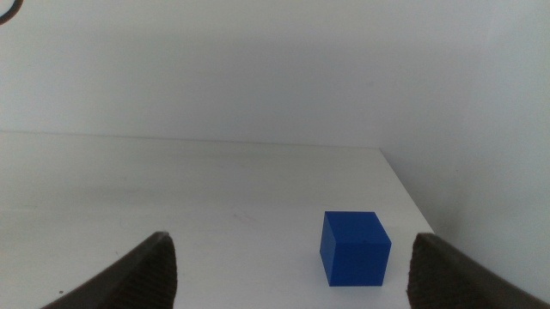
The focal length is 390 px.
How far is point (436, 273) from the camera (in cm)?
10.1
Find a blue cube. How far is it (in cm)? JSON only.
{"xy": [354, 247], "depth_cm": 33.4}
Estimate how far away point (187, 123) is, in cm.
64.2
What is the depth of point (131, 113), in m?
0.636
